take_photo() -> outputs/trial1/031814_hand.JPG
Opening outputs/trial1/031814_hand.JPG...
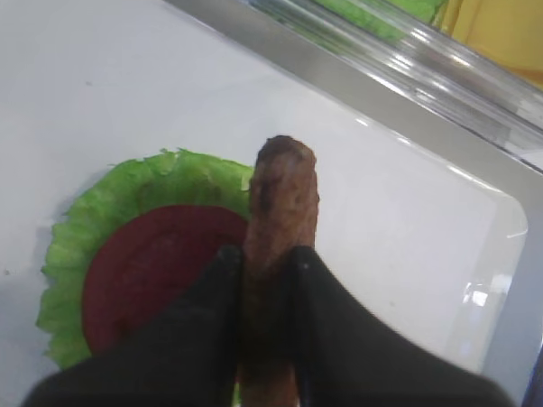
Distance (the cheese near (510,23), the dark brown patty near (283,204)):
20.2 cm
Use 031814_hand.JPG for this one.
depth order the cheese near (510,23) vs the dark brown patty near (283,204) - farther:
The cheese
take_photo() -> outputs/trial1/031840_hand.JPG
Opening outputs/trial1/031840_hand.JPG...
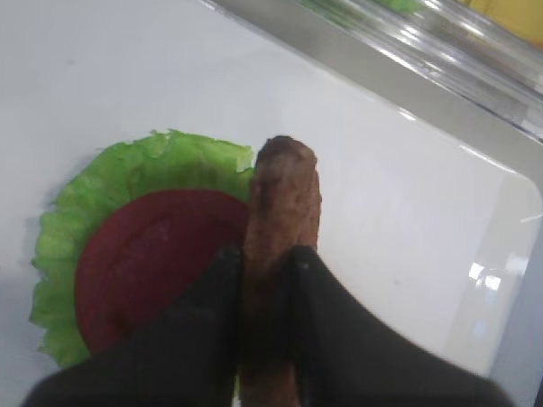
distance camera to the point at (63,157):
20.0 cm
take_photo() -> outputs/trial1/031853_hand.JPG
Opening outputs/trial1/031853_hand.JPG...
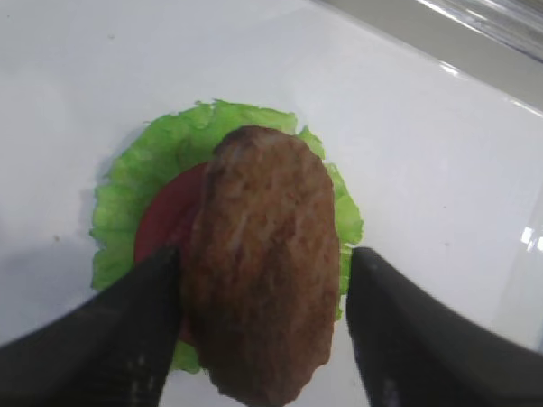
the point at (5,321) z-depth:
19.7 cm
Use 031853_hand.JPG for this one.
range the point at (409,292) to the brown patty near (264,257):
3.7 cm
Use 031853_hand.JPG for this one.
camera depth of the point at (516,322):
23.9 cm
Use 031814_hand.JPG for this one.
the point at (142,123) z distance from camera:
22.2 cm
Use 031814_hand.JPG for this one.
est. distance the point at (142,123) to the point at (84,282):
8.5 cm
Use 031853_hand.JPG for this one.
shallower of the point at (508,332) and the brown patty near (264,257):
The brown patty near (264,257)
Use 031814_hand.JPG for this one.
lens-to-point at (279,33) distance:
22.5 cm
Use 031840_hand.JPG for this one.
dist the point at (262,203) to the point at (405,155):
15.3 cm
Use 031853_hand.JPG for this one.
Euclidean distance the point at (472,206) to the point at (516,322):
6.7 cm
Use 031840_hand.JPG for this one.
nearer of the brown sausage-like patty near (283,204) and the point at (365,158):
The brown sausage-like patty near (283,204)
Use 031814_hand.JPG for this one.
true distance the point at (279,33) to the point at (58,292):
16.0 cm
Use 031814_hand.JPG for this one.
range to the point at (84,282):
17.6 cm
